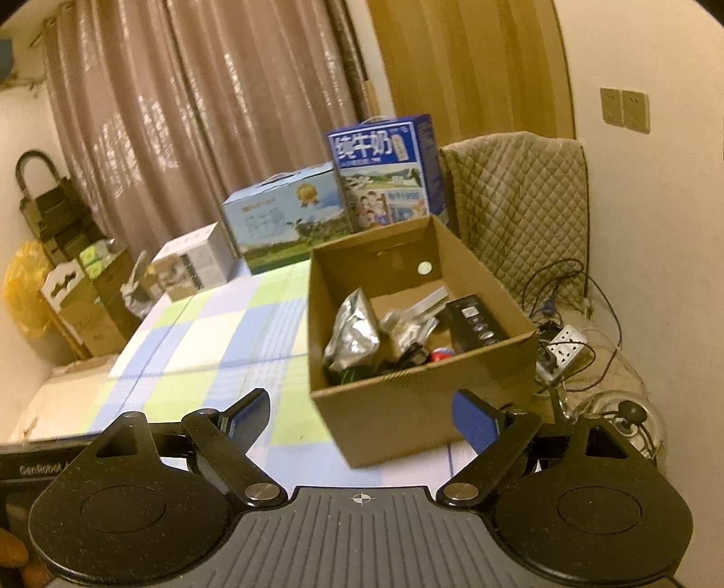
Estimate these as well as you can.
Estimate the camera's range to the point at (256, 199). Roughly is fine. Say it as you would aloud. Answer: seventy-one centimetres
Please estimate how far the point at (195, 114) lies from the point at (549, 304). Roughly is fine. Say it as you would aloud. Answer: one hundred seventy-two centimetres
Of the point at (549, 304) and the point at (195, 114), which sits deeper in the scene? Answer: the point at (195, 114)
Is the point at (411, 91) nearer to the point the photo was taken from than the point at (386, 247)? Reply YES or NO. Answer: NO
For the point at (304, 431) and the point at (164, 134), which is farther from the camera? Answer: the point at (164, 134)
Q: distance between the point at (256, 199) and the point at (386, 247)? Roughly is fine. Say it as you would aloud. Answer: thirty-five centimetres
